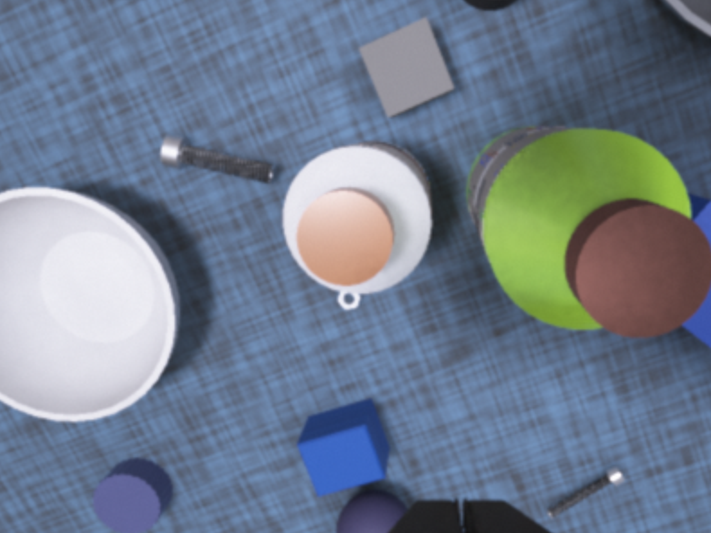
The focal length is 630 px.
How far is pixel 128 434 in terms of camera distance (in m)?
0.35

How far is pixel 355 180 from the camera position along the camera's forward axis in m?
0.21

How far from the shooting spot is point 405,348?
319 mm

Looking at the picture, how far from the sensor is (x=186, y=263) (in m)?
0.32

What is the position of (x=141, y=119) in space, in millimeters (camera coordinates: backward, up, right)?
(-309, 69, -100)

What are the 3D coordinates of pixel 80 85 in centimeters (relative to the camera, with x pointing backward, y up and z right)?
(-30.9, 8.4, -12.8)

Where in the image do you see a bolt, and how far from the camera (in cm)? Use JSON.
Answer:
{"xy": [213, 161], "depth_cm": 29.7}

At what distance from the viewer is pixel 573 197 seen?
0.514 ft

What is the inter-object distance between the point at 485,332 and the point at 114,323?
18.8 cm

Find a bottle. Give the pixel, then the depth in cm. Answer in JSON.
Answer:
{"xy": [357, 220], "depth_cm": 19.5}

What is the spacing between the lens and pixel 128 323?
329mm

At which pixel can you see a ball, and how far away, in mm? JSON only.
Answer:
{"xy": [366, 523], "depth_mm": 306}

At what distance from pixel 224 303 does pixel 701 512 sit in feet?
0.91

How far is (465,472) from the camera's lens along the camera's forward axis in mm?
331

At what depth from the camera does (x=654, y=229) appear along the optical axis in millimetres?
131

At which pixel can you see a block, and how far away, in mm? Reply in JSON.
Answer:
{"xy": [407, 69], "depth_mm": 260}
